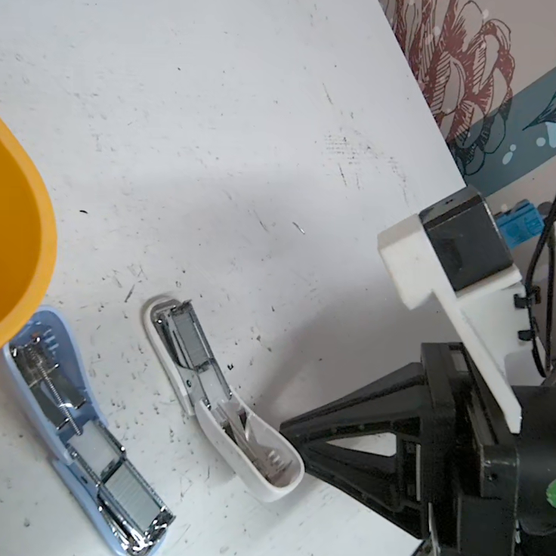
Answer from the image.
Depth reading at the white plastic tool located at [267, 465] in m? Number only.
0.253
